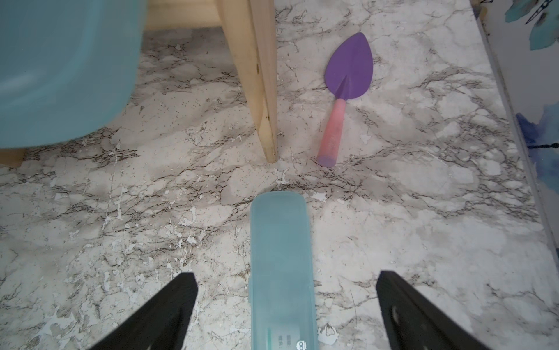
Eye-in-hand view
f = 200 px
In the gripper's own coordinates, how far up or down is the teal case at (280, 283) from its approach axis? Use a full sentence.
The gripper's vertical error to the teal case at (280, 283), expressed in its own frame, is 12.9 cm down.

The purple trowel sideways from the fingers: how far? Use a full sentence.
The left/right gap between the gripper fingers and the purple trowel measures 10.4 cm to the right.

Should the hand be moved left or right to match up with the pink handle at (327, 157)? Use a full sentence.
For alignment with the pink handle, the direction of travel is right.

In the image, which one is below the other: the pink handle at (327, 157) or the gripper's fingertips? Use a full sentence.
In the image, the gripper's fingertips are below the pink handle at (327, 157).

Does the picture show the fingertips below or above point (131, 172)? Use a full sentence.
The fingertips appear below point (131, 172) in the picture.

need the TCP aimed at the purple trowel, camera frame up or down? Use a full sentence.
For pointing at the purple trowel, the required shift in the wrist image is up.

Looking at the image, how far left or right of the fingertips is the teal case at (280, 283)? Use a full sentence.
Centering the tool tip on the teal case calls for a sideways translation of 0.2 cm to the left.

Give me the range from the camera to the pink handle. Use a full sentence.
The pink handle has a depth from the camera of 24.9 cm.

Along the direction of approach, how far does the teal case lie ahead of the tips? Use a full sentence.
The teal case lies ahead of the gripper tips, along the gripper axis, by 9.5 cm.

